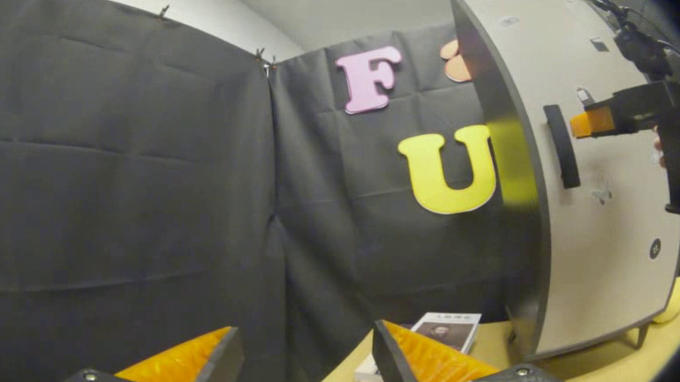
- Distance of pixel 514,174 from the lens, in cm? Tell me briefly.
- 53.7 centimeters from the camera.
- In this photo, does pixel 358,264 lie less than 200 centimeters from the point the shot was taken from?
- yes
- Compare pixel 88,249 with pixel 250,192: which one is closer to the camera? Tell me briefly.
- Pixel 88,249, by the look of it.
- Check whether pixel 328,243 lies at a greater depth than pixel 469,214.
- yes
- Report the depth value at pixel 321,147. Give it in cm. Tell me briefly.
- Roughly 114.6 centimeters.
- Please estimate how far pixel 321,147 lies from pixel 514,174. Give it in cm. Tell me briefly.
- Estimated: 78.2 centimeters.
